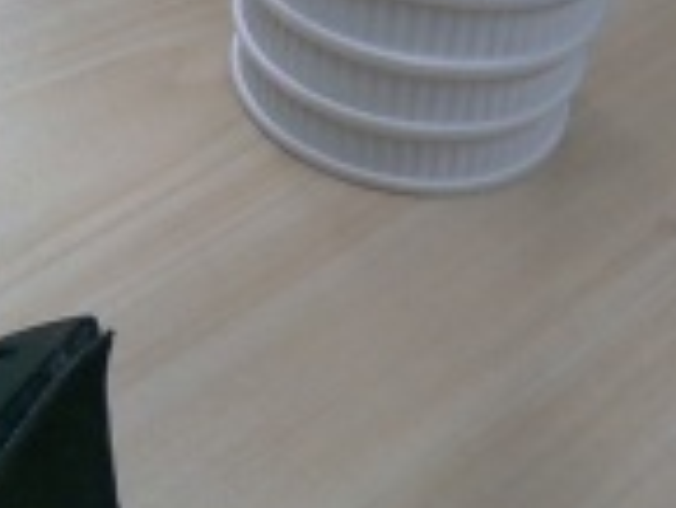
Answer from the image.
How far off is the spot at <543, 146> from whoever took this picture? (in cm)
The estimated depth of the spot at <543, 146> from the camera is 21.8 centimeters.

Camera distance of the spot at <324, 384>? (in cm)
The spot at <324, 384> has a depth from the camera of 17.5 centimeters.

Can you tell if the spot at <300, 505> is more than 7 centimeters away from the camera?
Yes.

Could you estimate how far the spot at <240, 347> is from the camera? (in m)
From the viewpoint of this photo, the spot at <240, 347> is 0.179 meters away.

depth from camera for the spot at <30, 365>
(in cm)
The spot at <30, 365> has a depth from the camera of 8.4 centimeters.

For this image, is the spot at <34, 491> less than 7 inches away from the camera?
Yes.

